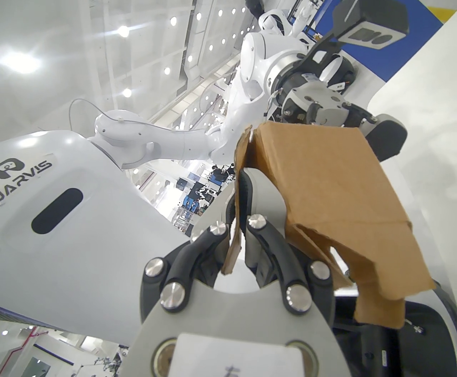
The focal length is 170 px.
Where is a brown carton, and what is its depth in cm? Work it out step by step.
Location: (341, 202)
Edge pixels: (274, 122), (408, 295)
Apparent size = sqrt((408 - 274)**2 + (295 - 122)**2) = 219 px
True size ~ 13.2 cm
Distance from the camera = focal length * true size / apparent size = 170 * 13.2 / 219 = 10.2 cm
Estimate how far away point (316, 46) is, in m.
0.20
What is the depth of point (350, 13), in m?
0.14
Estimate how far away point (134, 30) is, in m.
3.77
